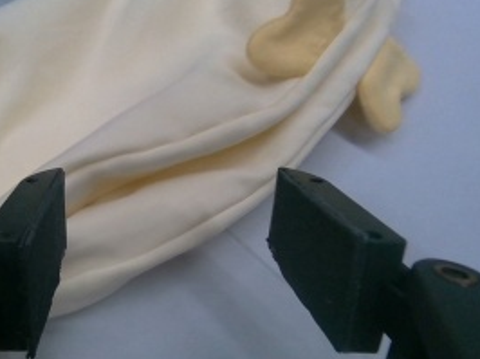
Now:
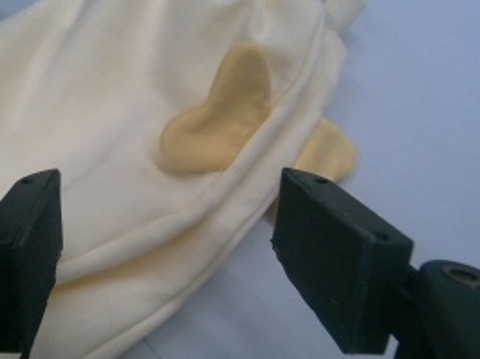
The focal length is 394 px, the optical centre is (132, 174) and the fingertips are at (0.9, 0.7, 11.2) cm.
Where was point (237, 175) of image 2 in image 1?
[316, 79]
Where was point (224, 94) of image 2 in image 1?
[305, 3]
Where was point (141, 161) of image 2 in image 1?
[226, 70]
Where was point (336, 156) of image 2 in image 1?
[403, 71]
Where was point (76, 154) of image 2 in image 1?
[157, 77]
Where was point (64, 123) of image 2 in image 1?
[142, 54]
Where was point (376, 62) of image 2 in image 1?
out of view
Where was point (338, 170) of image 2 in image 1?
[404, 85]
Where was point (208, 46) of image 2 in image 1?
out of view
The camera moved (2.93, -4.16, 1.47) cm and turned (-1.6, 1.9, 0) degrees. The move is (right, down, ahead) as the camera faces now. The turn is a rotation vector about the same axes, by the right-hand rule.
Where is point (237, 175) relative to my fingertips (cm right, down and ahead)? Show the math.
Same point in image 1: (316, 79)
Lens distortion: small
Without the rotation = (316, 79) rotated by (1.6, -1.9, 0) degrees = (302, 69)
Disparity in y = 69 - 175 = -106 px
Pixels from centre = 69 - 174 = -105 px
Depth = (focal length · move down - pixels from centre · move ahead) / disparity = (394 · (-4.16) - (-105) · 1.47) / (-106) = (-1639.04 - (-154.35)) / (-106) = -1484.69 / (-106) = 14.0 cm
Right of the camera = (x - centre x) · depth / focal length = (237 - 132) · 14.0 / 394 = 3.7 cm
Down from the camera = (y - centre y) · depth / focal length = (175 - 174) · 14.0 / 394 = 0.0 cm
From the fingertips = (right, down, depth) - fingertips = (3.7, 0.0, 14.0) - (0.9, 0.7, 11.2) = (2.8, -0.7, 2.8) cm
Is that point where the fingertips would close? no
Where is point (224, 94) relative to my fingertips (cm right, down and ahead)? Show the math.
Same point in image 1: (305, 3)
Lens distortion: small
Without the rotation = (305, 3) rotated by (1.6, -1.9, 0) degrees = (292, -8)
Disparity in y = -8 - 94 = -102 px
Pixels from centre = -8 - 174 = -182 px
Depth = (focal length · move down - pixels from centre · move ahead) / disparity = (394 · (-4.16) - (-182) · 1.47) / (-102) = (-1639.04 - (-267.54)) / (-102) = -1371.5 / (-102) = 13.4 cm
Right of the camera = (x - centre x) · depth / focal length = (224 - 132) · 13.4 / 394 = 3.1 cm
Down from the camera = (y - centre y) · depth / focal length = (94 - 174) · 13.4 / 394 = -2.7 cm
From the fingertips = (right, down, depth) - fingertips = (3.1, -2.7, 13.4) - (0.9, 0.7, 11.2) = (2.2, -3.4, 2.2) cm
Is that point where the fingertips would close? no
